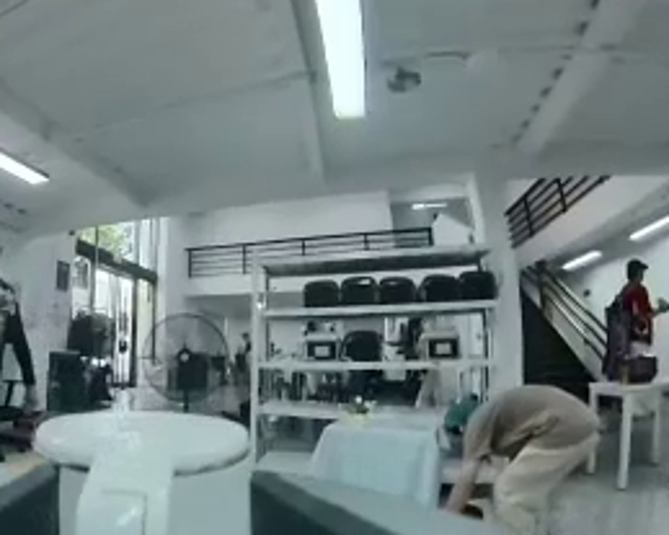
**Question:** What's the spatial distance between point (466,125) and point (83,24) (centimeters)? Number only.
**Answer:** 298.4

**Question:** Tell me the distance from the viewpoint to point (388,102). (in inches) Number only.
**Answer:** 117.5

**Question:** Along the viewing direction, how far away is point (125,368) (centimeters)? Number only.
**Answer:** 508.4

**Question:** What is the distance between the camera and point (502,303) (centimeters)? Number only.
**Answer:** 343.6

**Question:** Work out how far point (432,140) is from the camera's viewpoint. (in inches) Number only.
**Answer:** 143.7

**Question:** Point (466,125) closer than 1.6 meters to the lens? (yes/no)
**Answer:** no

